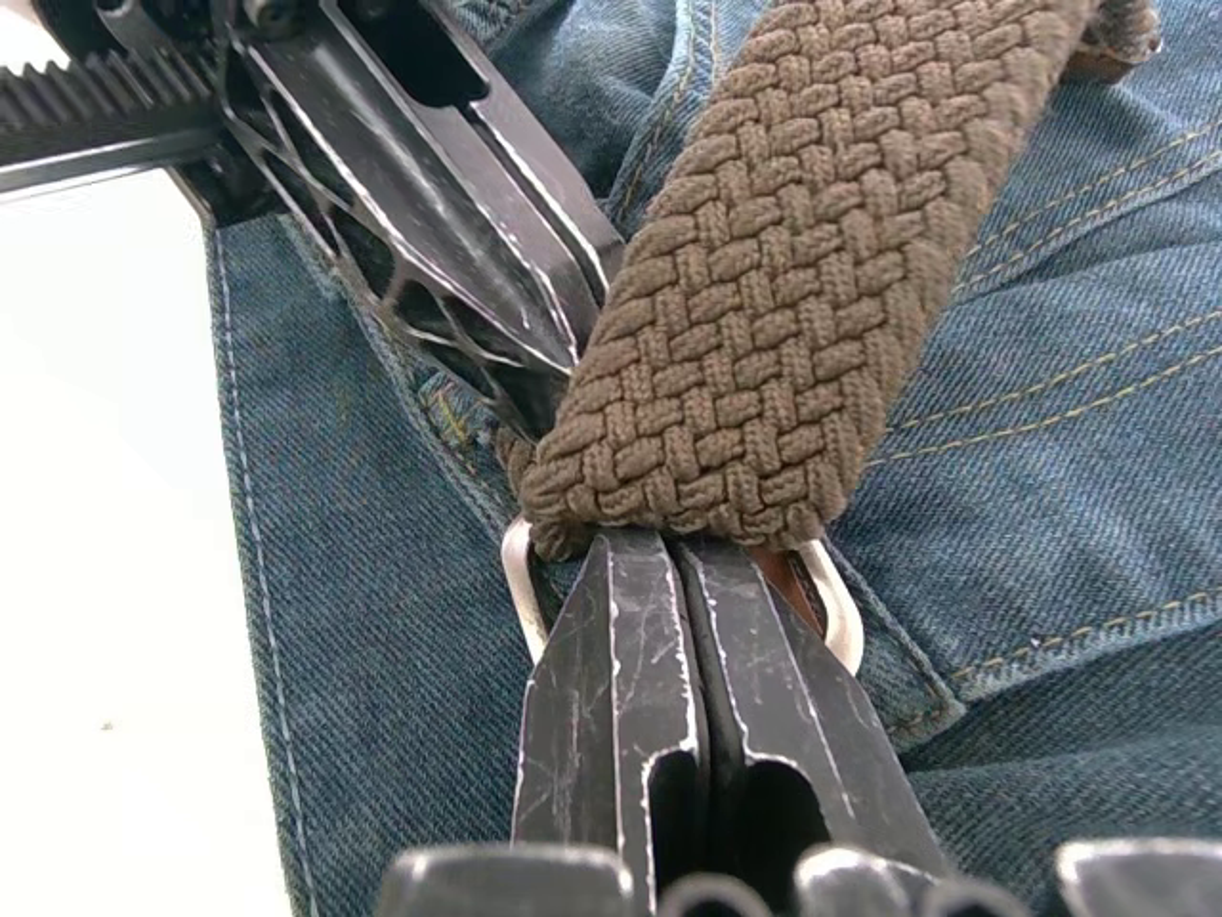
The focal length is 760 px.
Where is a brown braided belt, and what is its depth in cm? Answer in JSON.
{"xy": [783, 285], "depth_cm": 7.9}
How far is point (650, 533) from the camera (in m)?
0.083
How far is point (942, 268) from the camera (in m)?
0.077
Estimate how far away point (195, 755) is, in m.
0.109
